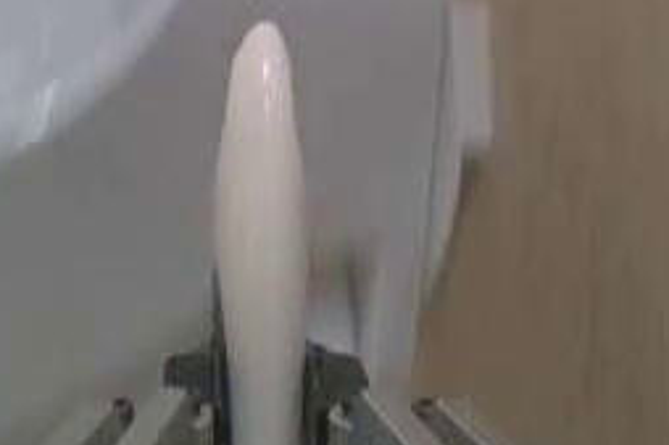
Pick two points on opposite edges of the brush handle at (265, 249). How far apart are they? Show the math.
Physical span ≈ 1.9 cm
Edge pixels: (214, 252), (306, 248)
Span in pixels = √((306 − 214)² + (252 − 248)²) = 92 px
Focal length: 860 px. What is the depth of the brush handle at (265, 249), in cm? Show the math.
Depth = focal length × physical span / span in pixels = 860 × 1.9 / 92 = 17.8 cm
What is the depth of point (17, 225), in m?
0.229
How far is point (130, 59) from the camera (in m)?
0.237
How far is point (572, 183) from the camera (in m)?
0.653
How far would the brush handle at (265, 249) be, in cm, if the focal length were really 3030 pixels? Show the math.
Depth = focal length × physical span / span in pixels = 3030 × 1.9 / 92 = 62.6 cm
